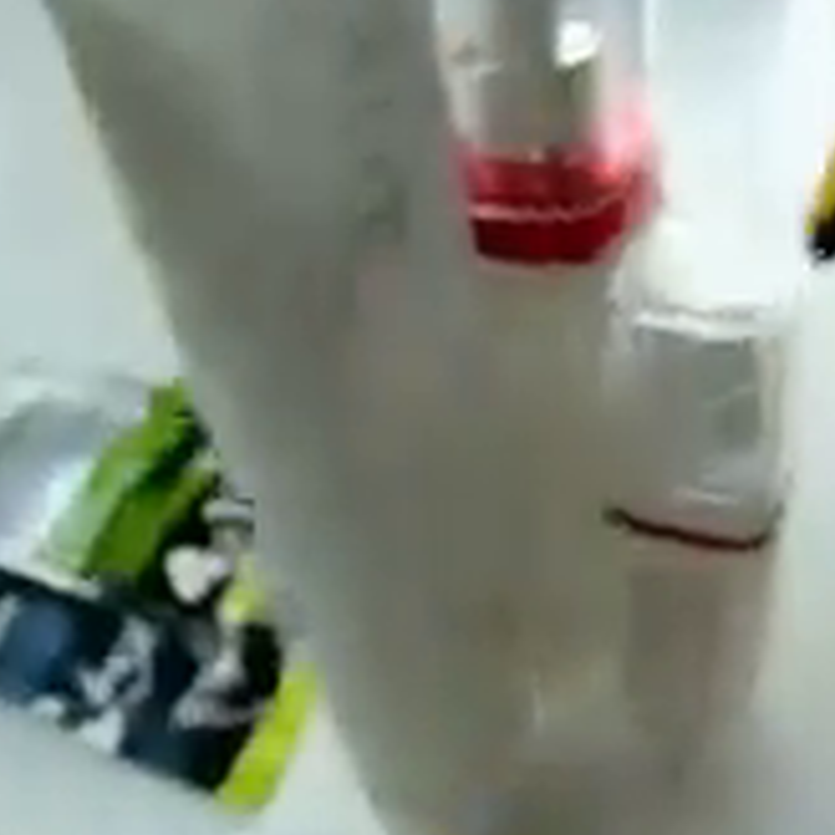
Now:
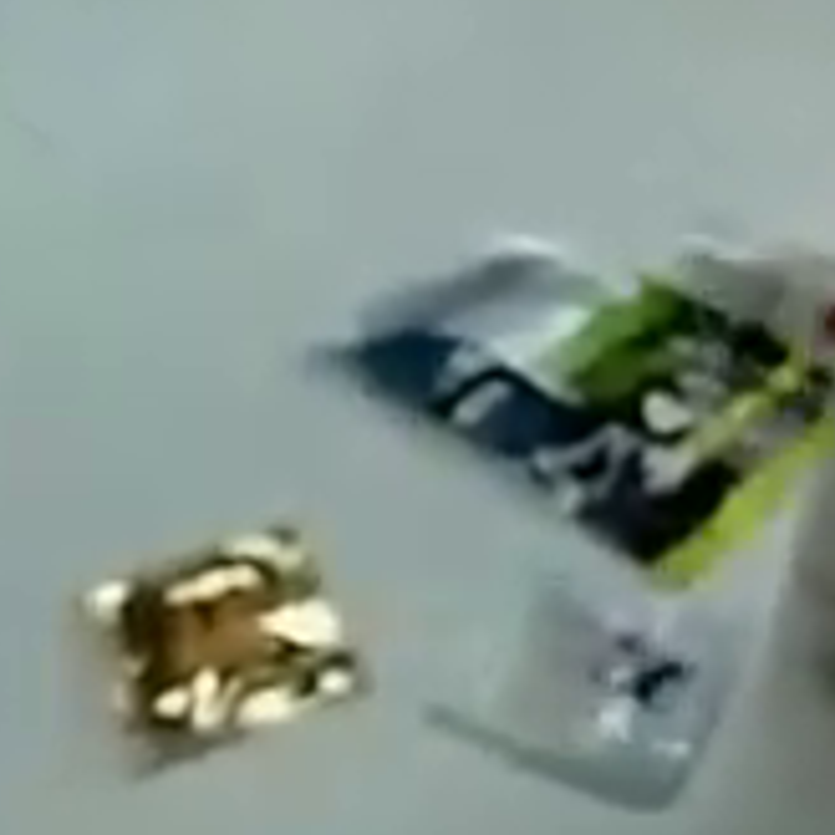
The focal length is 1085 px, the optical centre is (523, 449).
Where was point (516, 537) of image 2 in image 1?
[65, 803]
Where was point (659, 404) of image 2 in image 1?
[184, 562]
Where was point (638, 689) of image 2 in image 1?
out of view
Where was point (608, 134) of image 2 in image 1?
[107, 208]
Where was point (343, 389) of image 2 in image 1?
out of view
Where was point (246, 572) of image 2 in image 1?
out of view
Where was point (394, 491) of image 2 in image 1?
out of view
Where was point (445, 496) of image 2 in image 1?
out of view
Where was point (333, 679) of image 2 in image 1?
out of view
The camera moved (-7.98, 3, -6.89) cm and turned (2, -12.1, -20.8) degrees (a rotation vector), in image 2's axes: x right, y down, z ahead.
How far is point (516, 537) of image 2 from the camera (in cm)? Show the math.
Match in image 1: (65, 803)
Lens distortion: too large to triangulate
Depth ≈ 30.9 cm
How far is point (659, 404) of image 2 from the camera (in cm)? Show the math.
Match in image 1: (184, 562)
Lens distortion: too large to triangulate
Depth ≈ 35.2 cm
